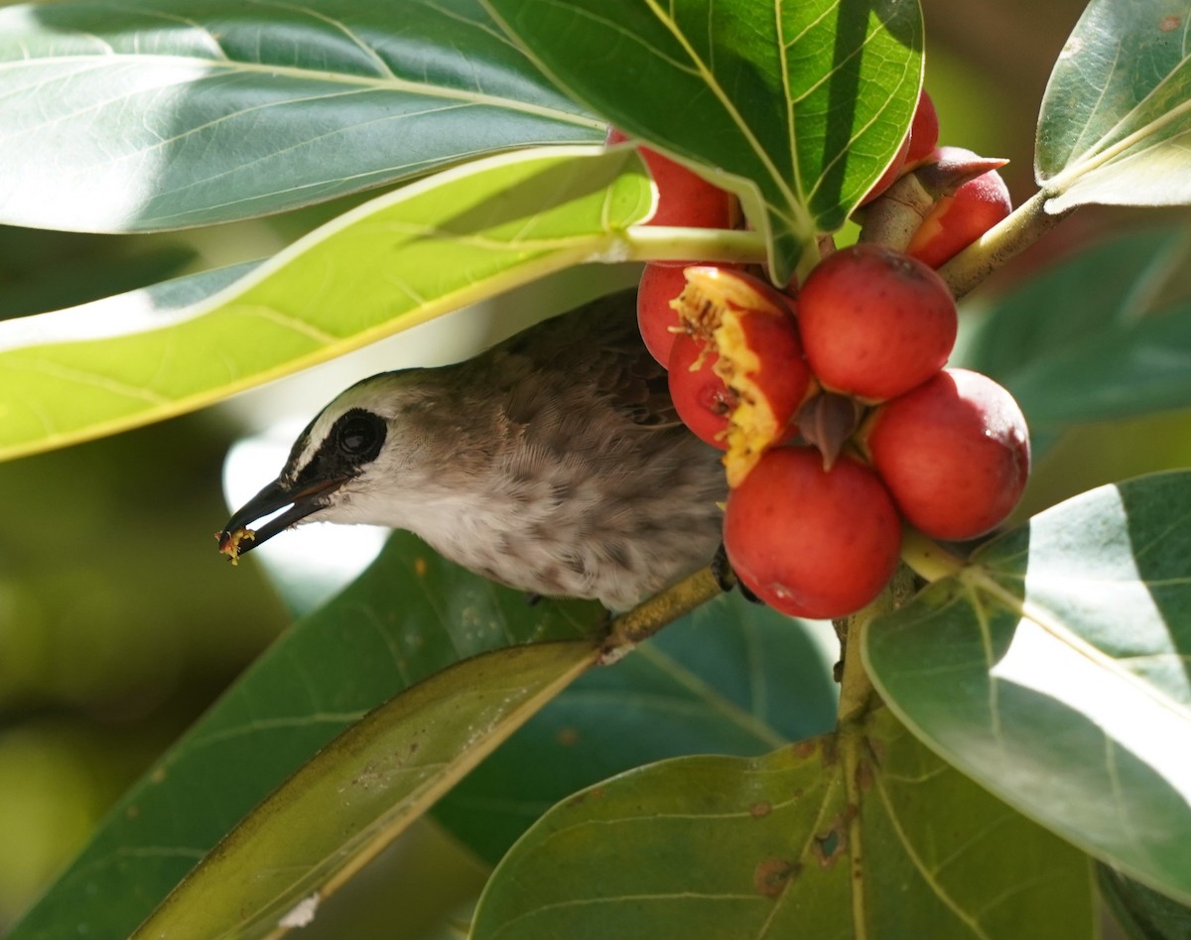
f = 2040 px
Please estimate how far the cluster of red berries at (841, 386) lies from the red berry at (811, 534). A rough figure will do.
About 2 cm.
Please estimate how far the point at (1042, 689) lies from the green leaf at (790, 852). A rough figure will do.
About 7 cm.
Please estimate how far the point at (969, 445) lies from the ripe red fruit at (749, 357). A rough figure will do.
About 3 cm.
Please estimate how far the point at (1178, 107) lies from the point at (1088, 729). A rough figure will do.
About 10 cm.
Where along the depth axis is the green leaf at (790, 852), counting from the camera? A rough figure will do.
About 33 cm.
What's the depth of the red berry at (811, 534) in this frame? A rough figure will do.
About 28 cm.
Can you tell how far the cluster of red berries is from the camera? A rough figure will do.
About 28 cm.
